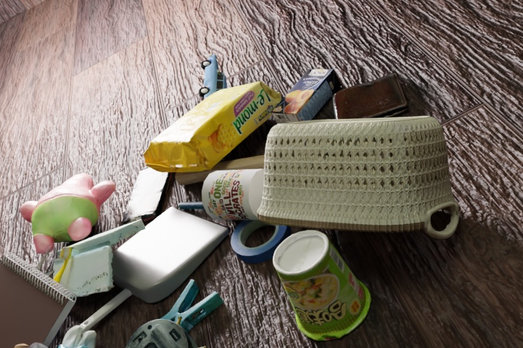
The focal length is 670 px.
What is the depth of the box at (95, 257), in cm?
105.5
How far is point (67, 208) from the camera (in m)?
1.185
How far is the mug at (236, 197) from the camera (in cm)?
100.6
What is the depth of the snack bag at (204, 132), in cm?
118.8
